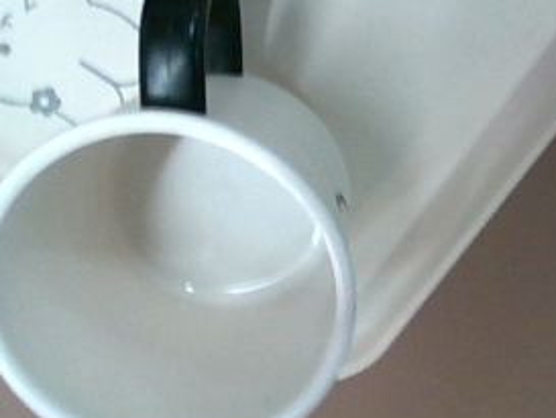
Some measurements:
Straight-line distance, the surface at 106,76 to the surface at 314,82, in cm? 7.0 cm
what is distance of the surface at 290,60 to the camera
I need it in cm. 26.6 cm
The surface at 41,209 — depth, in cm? 21.9 cm
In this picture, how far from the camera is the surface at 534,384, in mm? 298 mm
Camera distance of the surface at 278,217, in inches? 11.2 in
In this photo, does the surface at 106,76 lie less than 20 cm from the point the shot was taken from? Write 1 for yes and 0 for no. 0
